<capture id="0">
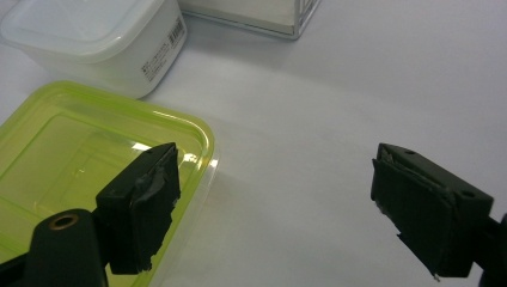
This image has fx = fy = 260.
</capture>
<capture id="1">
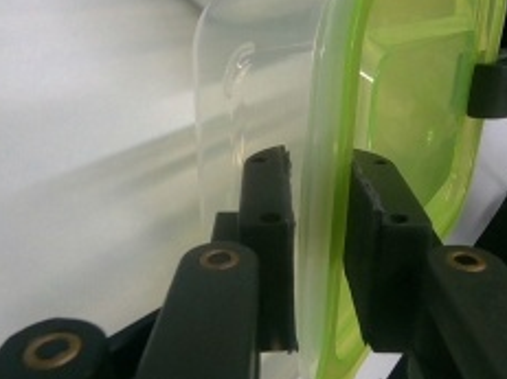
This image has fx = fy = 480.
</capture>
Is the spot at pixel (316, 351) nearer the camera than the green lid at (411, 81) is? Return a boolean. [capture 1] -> true
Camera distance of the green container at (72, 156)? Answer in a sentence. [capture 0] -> It's roughly 8.7 inches from the lens.
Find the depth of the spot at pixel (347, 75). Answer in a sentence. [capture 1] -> That's 3.8 inches.
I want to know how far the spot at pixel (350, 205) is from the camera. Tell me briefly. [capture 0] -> Looks like 6.9 inches.
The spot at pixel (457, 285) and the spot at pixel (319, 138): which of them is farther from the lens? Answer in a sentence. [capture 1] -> The spot at pixel (319, 138) is the more distant one.
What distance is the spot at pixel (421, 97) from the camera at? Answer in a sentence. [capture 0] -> I'd say 8.2 inches.
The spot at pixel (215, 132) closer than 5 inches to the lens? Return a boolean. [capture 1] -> false
